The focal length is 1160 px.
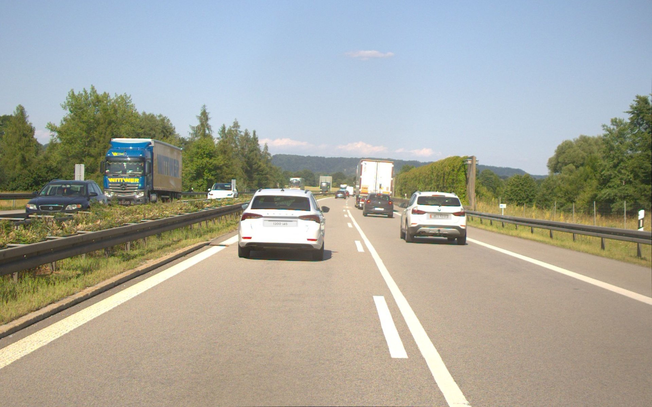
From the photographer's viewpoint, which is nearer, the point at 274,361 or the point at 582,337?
the point at 274,361

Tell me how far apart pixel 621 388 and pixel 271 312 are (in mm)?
5716

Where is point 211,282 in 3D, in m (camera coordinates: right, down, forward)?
(-1.72, 1.26, 17.82)

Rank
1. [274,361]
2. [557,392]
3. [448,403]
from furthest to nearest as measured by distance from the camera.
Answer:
[274,361]
[557,392]
[448,403]

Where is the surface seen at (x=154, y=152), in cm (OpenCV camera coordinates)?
(-1003, -274, 6892)

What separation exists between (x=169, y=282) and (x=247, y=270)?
3.18 m

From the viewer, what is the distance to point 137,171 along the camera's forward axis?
6862cm

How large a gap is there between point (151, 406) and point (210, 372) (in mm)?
1400

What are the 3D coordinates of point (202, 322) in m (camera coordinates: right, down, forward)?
(-1.33, 1.34, 12.71)

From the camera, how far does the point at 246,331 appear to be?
39.4ft

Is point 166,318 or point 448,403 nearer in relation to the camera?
point 448,403

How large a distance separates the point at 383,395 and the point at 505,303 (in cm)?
739

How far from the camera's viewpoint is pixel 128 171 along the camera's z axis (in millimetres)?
69111

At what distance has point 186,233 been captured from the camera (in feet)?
93.3

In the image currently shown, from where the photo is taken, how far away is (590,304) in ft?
51.8

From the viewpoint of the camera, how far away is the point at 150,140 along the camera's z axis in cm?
7066

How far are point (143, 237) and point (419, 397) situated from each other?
45.2 ft

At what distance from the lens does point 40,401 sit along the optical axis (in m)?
8.06

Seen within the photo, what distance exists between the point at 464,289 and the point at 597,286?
2.63 m

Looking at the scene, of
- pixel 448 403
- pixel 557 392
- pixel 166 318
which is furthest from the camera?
pixel 166 318

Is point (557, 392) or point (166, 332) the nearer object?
point (557, 392)

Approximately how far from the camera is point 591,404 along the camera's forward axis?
8247 millimetres

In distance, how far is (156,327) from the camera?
39.9ft
